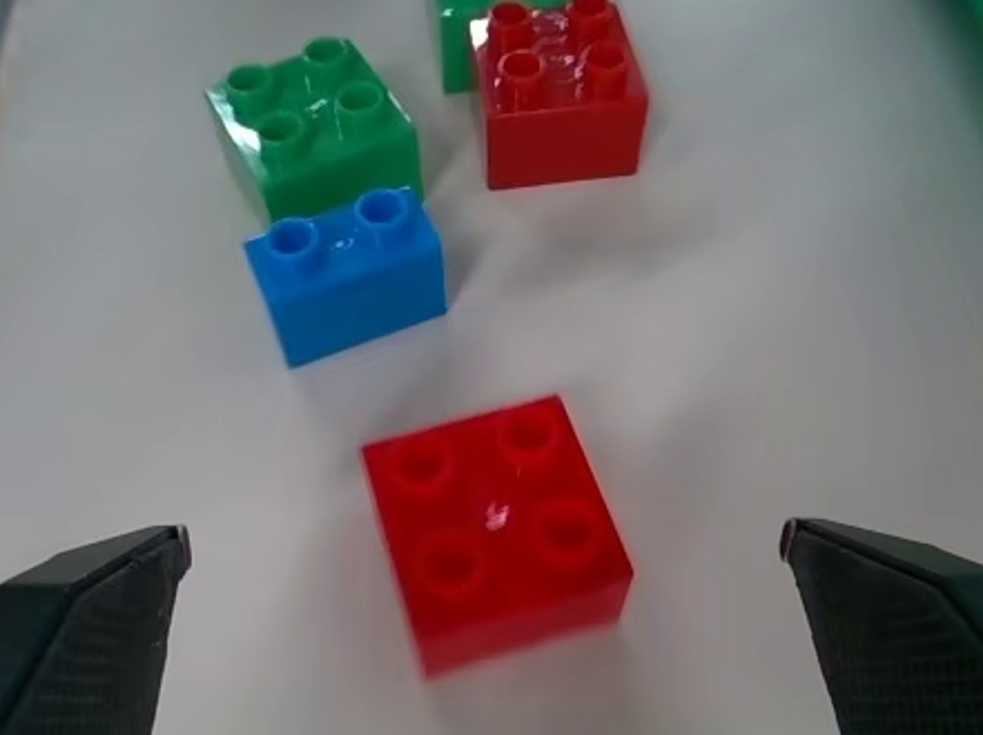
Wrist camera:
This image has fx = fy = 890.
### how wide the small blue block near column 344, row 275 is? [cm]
3.2 centimeters

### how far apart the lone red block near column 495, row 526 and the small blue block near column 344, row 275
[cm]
5.7 centimeters

